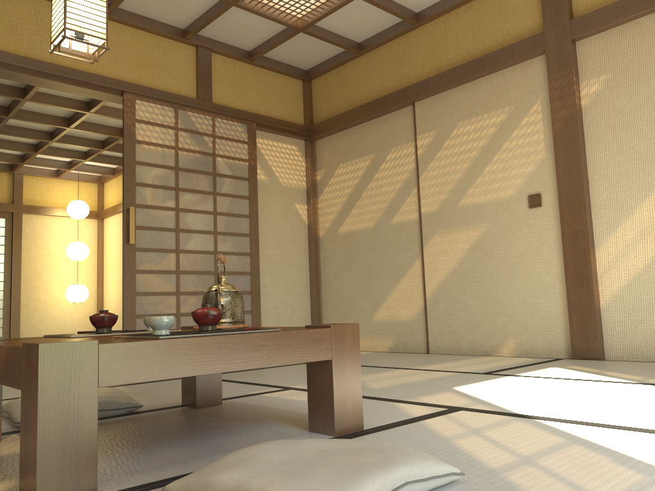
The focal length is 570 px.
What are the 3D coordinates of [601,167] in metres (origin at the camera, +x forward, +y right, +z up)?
(3.86, 1.87, 0.53)

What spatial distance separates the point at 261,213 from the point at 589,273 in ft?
10.0

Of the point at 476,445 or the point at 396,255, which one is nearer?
the point at 476,445

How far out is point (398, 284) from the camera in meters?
5.18

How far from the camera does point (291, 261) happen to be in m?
5.81

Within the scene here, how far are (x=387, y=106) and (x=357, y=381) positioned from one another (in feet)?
12.5

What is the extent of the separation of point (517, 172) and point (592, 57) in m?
0.94

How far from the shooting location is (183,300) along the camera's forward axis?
15.9 feet

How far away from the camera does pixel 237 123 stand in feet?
17.8

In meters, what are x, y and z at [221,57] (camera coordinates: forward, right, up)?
(5.50, -1.03, 1.82)

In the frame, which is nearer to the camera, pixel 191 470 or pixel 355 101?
pixel 191 470

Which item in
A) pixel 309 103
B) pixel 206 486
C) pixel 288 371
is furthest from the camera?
pixel 309 103

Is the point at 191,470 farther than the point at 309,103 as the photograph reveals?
No

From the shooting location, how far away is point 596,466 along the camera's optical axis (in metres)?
1.36

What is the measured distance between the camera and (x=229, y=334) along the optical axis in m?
1.62

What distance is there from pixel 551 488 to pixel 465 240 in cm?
353

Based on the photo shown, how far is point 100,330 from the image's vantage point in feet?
6.73

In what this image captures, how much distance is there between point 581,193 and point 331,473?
3.36m

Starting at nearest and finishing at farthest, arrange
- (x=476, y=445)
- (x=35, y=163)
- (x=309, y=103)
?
(x=476, y=445) → (x=309, y=103) → (x=35, y=163)

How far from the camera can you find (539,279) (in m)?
4.15

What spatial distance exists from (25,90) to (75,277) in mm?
4491

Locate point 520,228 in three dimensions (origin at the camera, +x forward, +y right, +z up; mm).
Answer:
(4288, 1458, 128)

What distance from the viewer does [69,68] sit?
4.43 meters
